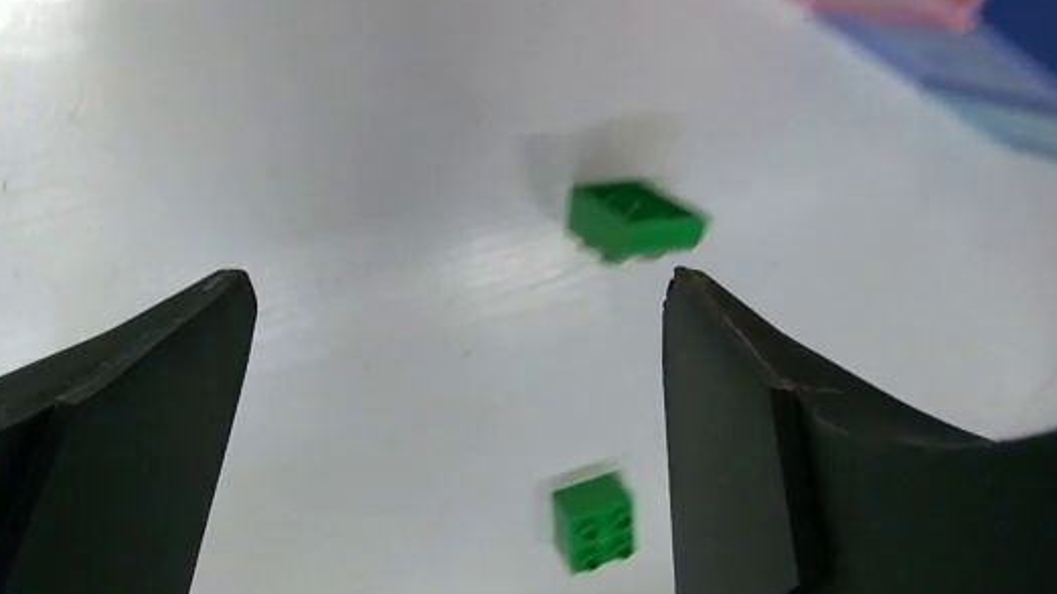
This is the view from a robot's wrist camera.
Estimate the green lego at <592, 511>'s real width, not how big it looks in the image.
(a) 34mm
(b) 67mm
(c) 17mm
a
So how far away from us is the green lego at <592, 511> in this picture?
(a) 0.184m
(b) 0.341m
b
